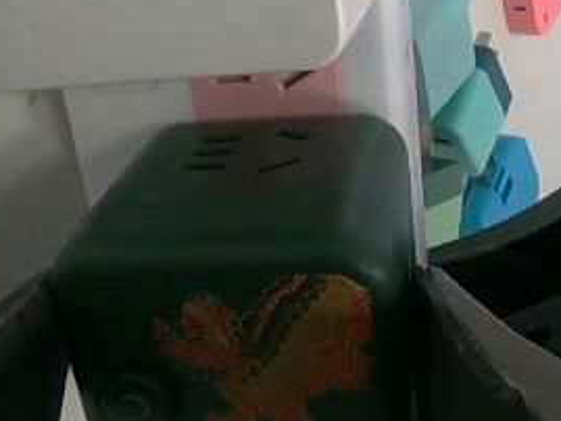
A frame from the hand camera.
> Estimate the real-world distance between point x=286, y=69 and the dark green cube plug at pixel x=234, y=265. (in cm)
3.0 cm or so.
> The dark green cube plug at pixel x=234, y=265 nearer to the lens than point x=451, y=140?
yes
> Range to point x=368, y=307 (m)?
I'd say 0.118 m.
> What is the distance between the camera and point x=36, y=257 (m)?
Around 0.201 m.
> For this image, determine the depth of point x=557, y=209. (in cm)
It's 21.0 cm away.
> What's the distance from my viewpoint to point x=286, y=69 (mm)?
The depth is 120 mm.
